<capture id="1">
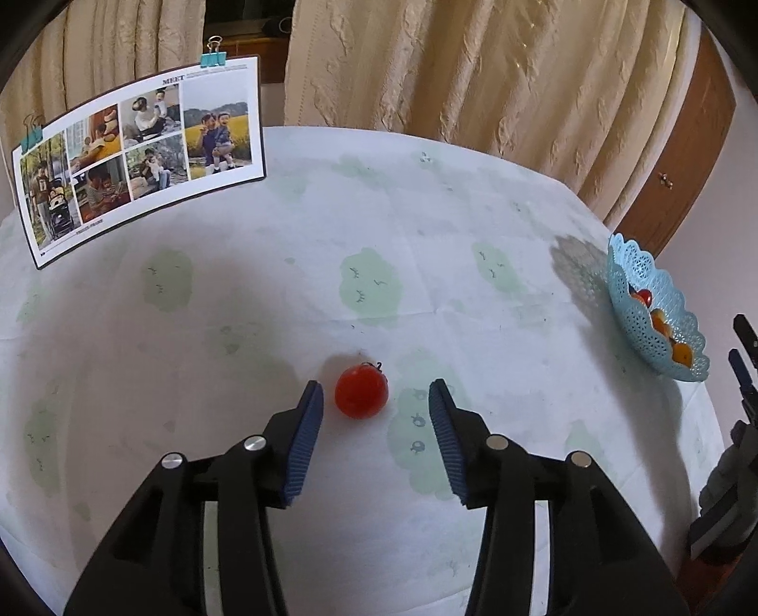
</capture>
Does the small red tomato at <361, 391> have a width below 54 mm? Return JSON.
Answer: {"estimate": true}
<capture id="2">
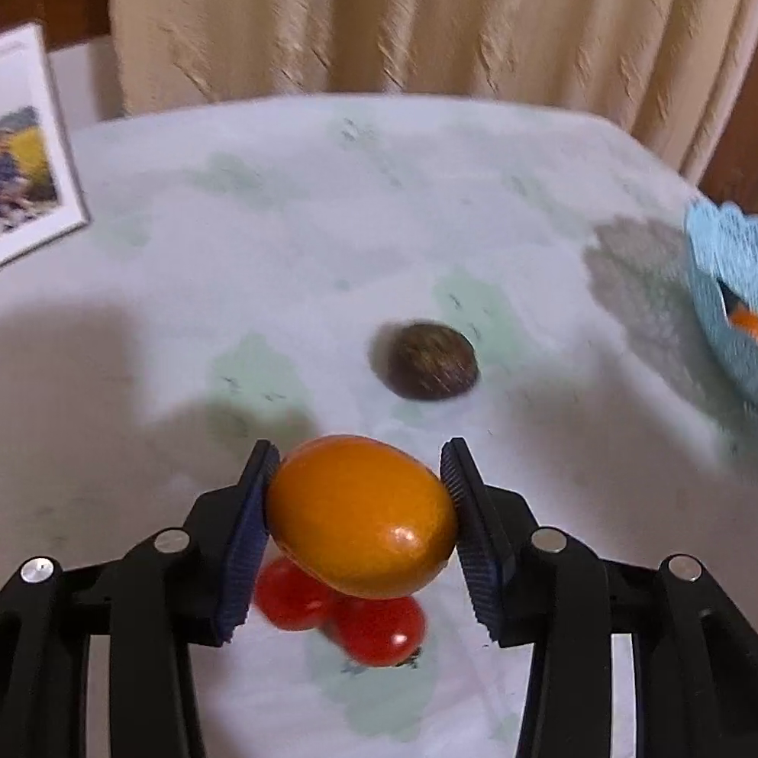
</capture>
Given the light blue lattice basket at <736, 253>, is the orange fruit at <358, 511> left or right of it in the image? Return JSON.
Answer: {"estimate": "left"}
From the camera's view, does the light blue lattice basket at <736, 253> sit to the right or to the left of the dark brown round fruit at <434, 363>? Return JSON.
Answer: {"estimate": "right"}
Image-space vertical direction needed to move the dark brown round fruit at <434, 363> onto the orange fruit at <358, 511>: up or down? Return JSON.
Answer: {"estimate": "down"}
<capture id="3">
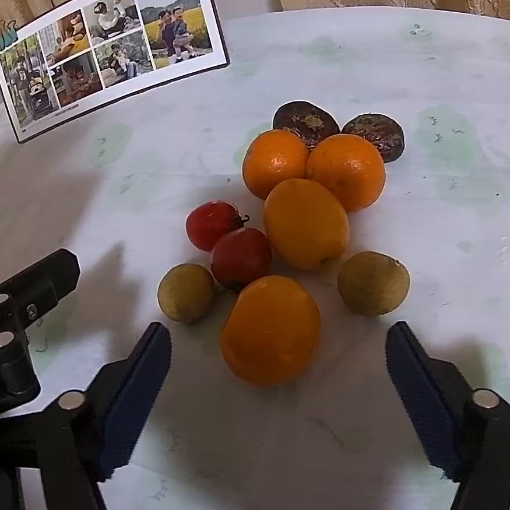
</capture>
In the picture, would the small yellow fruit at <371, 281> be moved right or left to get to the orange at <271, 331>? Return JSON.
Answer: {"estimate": "left"}
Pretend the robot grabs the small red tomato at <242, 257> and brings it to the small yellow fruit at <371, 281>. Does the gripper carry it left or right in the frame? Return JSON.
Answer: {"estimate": "right"}
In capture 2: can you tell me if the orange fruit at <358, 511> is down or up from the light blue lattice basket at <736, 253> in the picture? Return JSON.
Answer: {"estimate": "down"}
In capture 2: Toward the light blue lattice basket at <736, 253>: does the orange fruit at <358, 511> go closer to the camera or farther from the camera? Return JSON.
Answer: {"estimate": "farther"}
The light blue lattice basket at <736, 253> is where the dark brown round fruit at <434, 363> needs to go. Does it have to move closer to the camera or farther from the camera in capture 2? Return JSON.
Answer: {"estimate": "farther"}
